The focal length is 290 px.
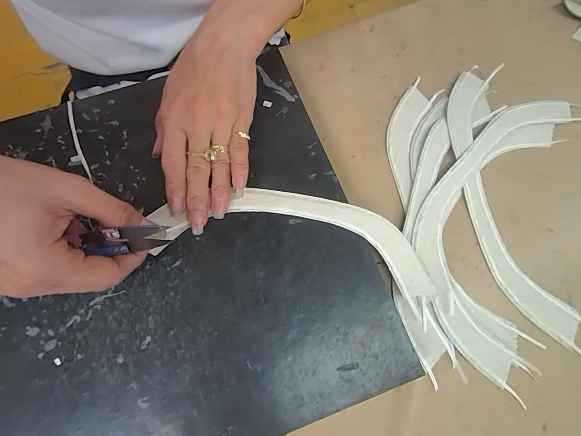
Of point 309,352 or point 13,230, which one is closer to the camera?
point 13,230

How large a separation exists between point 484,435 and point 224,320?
20.8 cm

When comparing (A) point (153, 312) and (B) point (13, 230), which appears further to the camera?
(A) point (153, 312)

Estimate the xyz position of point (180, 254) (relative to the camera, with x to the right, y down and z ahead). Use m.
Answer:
(-0.085, 0.028, 0.231)

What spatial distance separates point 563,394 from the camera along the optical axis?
0.221m

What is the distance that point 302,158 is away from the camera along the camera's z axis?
253 millimetres

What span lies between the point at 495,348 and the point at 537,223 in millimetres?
116

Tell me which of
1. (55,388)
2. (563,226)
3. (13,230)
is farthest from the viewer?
(563,226)

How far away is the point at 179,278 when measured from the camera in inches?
8.94

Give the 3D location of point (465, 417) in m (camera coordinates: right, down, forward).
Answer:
(0.131, 0.148, 0.222)

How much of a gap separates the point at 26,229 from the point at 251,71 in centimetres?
18.4

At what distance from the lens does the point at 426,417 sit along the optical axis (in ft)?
0.728

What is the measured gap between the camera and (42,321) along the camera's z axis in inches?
8.66

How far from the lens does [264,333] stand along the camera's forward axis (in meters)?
0.218

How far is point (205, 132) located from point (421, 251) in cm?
19.6

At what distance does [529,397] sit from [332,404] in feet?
0.498

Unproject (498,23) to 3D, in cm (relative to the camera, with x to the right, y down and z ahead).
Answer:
(22.7, -21.3, 30.7)

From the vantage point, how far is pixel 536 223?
0.254 metres

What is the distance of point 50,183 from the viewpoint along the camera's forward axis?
17.9cm

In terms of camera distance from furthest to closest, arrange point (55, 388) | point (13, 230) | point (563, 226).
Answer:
point (563, 226) > point (55, 388) > point (13, 230)

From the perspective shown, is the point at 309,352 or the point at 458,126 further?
the point at 458,126

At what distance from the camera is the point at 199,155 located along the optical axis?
0.731ft

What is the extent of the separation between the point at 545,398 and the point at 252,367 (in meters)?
0.220
